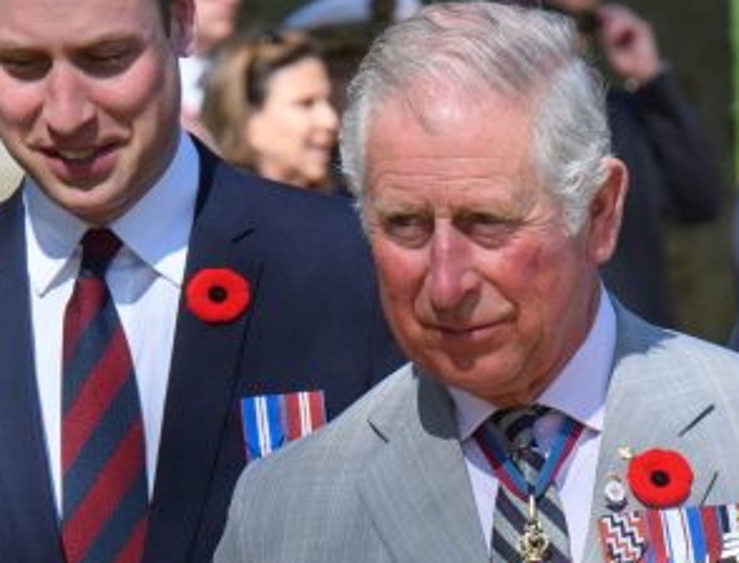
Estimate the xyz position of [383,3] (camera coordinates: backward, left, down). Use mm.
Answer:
(-20240, -41, -826)

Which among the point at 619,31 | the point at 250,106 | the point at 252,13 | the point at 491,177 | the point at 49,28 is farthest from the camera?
the point at 252,13

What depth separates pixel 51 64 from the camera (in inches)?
323

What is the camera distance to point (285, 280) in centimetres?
851

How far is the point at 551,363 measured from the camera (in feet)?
22.6

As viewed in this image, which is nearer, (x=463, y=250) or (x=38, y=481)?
(x=463, y=250)

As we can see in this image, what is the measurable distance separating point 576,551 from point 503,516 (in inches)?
4.8

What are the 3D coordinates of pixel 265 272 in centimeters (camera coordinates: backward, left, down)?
(-848, 13, -1)

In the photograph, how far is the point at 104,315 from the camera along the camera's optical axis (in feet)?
27.6

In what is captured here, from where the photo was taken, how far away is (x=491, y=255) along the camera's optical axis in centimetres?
663

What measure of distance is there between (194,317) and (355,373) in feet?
0.73

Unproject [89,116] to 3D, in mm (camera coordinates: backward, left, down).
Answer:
(-8178, 336, -198)

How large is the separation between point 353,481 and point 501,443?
0.16 meters

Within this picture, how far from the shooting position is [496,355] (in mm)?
6713

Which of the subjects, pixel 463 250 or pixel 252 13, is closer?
pixel 463 250

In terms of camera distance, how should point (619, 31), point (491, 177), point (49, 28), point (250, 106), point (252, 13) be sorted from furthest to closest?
point (252, 13)
point (619, 31)
point (250, 106)
point (49, 28)
point (491, 177)

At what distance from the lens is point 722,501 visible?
689 cm

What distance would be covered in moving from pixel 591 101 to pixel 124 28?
154 centimetres

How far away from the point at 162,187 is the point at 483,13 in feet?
5.76

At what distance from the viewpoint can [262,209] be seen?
861cm

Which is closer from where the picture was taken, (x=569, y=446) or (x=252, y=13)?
(x=569, y=446)

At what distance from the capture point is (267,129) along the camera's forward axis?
57.0 feet

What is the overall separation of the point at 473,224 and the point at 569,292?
18cm
